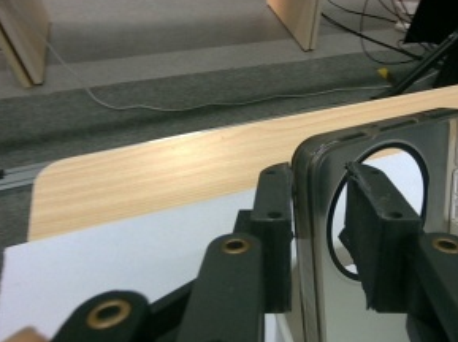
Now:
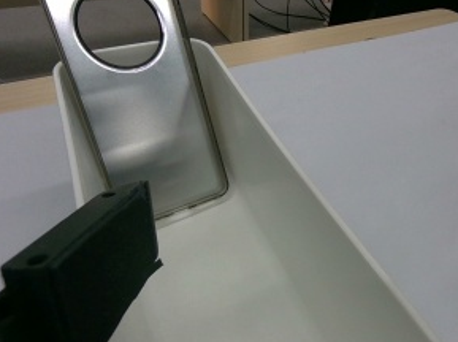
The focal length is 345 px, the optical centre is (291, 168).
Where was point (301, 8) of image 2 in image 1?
[374, 8]
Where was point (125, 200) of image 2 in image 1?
on the gripper
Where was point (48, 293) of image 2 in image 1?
on the gripper
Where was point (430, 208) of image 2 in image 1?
out of view
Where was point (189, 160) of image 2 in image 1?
out of view
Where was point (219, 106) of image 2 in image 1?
out of view
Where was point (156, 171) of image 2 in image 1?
out of view
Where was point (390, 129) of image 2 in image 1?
out of view
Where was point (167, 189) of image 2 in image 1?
out of view
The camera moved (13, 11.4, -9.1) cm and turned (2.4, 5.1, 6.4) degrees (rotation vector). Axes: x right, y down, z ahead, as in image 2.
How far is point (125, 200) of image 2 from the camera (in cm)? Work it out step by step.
Same point in image 1: it moves with the camera, so can't triangulate
Depth ~ 8.0 cm
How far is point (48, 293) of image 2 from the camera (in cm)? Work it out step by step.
Same point in image 1: it moves with the camera, so can't triangulate
Depth ~ 5.7 cm
